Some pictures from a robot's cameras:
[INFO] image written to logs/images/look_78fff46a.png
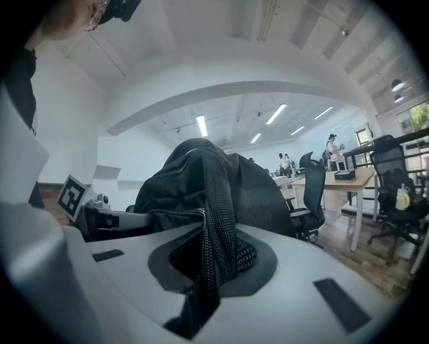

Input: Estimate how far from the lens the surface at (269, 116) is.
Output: about 457 cm
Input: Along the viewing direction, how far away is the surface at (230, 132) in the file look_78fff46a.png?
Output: about 519 cm
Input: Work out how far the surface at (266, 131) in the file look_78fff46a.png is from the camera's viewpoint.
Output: about 641 cm
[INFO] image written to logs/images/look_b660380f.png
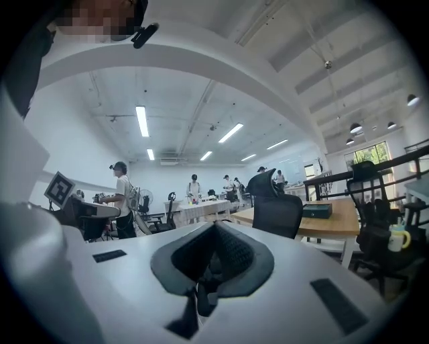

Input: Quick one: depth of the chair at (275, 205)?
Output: about 57 cm
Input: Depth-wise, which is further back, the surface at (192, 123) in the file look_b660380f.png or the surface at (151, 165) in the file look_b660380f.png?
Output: the surface at (151, 165) in the file look_b660380f.png
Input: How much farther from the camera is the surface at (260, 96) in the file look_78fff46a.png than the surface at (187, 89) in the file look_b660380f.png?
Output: 99 cm
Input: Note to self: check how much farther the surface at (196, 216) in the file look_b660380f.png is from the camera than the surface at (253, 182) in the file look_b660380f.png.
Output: about 139 cm
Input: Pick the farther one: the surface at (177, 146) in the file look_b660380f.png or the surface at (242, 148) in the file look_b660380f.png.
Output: the surface at (242, 148) in the file look_b660380f.png
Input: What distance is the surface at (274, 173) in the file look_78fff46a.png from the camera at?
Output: about 621 cm
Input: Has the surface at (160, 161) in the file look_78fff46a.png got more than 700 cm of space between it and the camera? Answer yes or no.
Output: no
